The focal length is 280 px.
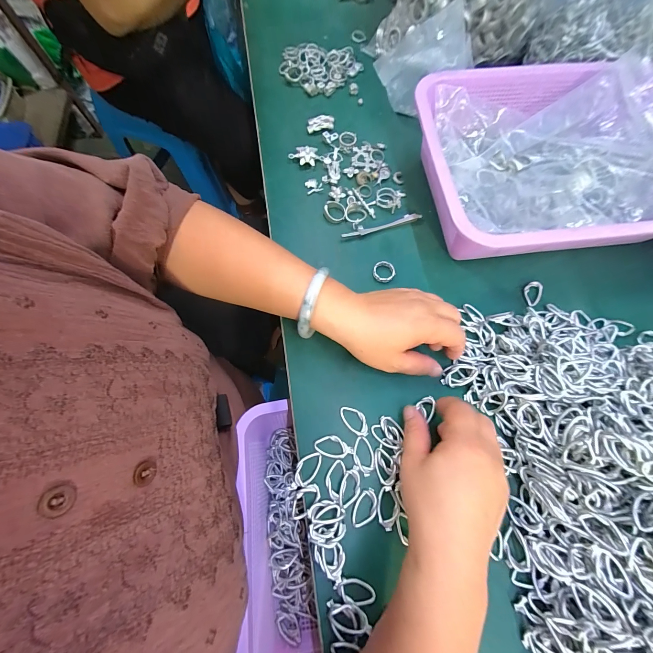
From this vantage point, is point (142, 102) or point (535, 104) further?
point (142, 102)

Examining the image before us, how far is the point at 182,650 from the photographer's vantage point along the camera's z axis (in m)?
0.139

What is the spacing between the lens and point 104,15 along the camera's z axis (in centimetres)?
45.0

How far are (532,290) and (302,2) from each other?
0.615 m

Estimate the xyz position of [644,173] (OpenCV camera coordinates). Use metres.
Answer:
(0.342, -0.164, 0.304)

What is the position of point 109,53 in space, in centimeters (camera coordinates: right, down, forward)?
(-43.2, -54.3, 56.4)

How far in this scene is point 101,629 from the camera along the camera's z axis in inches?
4.84

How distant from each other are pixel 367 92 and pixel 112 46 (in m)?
0.535

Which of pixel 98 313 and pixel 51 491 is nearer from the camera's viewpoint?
pixel 51 491

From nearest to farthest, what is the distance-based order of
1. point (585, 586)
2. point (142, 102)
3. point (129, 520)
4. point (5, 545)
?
point (5, 545)
point (129, 520)
point (585, 586)
point (142, 102)

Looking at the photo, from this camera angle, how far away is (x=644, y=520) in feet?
0.693

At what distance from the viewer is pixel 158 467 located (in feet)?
0.548

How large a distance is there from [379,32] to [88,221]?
49.4 centimetres

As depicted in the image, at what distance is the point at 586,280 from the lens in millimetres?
332

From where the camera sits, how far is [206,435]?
201 millimetres

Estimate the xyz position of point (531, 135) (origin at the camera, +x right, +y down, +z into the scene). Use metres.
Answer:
(0.245, -0.228, 0.338)

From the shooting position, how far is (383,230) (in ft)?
1.121

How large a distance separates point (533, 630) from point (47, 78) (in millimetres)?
1939

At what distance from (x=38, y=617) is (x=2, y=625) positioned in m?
0.010

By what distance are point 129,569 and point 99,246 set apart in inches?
7.64

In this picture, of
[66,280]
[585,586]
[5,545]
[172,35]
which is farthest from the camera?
[172,35]

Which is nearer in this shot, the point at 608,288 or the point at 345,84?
the point at 608,288

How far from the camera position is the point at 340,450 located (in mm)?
266
